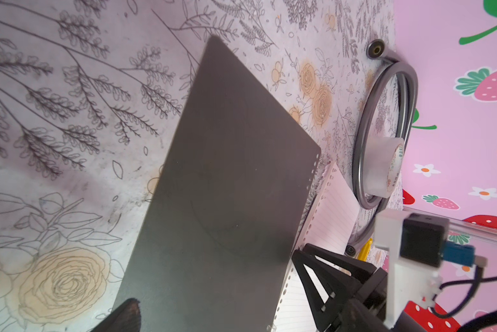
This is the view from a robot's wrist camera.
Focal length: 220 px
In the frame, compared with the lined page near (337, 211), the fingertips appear lower.
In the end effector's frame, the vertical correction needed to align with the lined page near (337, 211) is 3.9 in down.
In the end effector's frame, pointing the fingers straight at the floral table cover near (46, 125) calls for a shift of 3.5 in left and 2.7 in up.
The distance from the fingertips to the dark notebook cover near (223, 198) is 3.5 in.
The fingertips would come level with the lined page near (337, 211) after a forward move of 8.7 in.
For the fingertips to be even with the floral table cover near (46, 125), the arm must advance 1.3 in.
